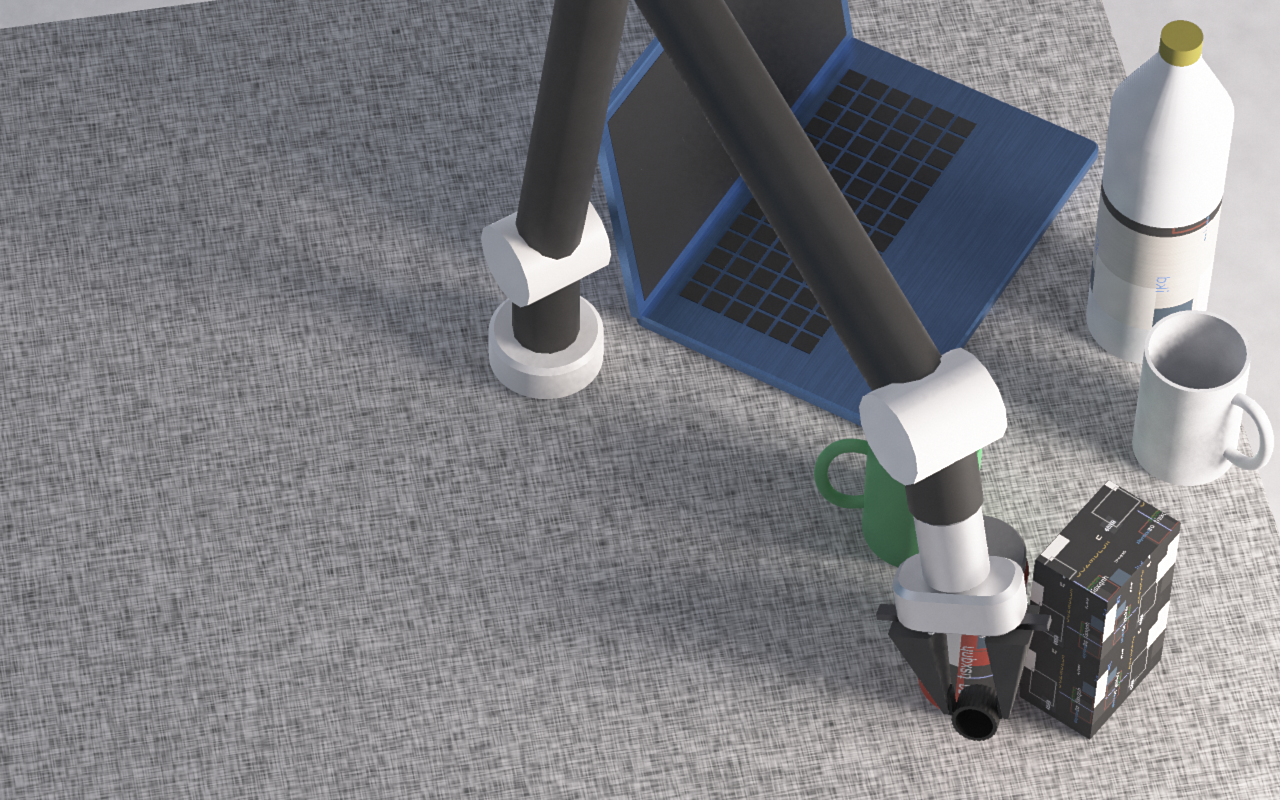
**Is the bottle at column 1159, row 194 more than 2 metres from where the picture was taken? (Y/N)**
Y

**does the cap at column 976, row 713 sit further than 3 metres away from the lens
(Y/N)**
Y

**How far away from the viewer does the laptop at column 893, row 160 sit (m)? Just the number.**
4.19

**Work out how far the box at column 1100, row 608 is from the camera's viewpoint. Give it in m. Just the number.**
3.75

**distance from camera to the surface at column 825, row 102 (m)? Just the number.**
4.23

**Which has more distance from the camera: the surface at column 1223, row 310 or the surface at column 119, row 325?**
surface at column 1223, row 310

